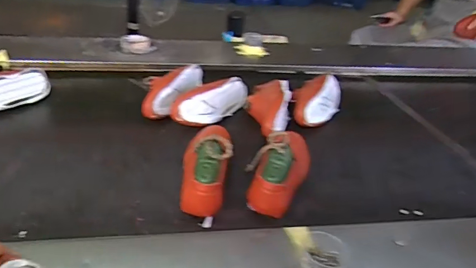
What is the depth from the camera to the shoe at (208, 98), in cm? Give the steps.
Opposite edges: (172, 119), (247, 88)
Physical size parallel to the image plane ~ 20.0 cm
Size in pixels = sqrt((247 - 172)**2 + (119 - 88)**2) = 81 px
Focal length ~ 410 px
Distance = focal length * physical size / size in pixels = 410 * 20.0 / 81 = 101.2 cm
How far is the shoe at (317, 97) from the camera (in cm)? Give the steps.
Opposite edges: (317, 75), (317, 126)
Physical size parallel to the image plane ~ 13.0 cm
Size in pixels = 126 - 75 = 51 px
Distance = focal length * physical size / size in pixels = 410 * 13.0 / 51 = 104.5 cm
